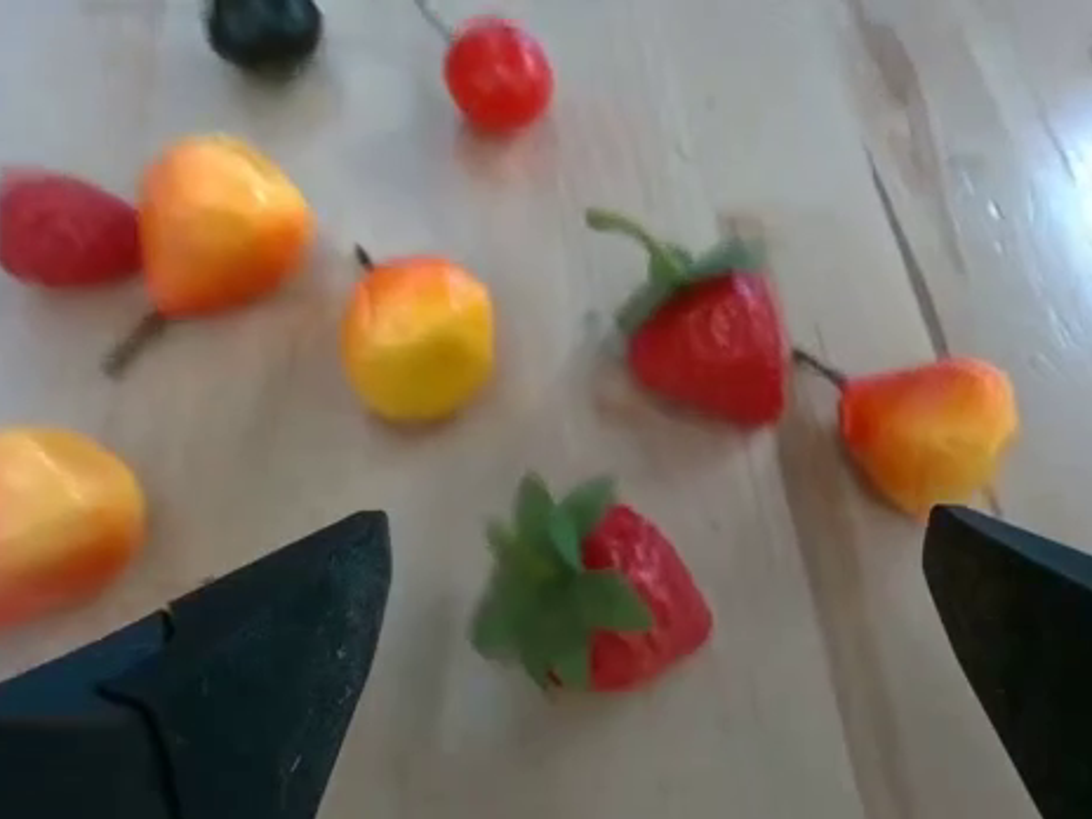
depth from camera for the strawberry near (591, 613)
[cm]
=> 11.5 cm
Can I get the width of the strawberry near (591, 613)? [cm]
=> 3.5 cm
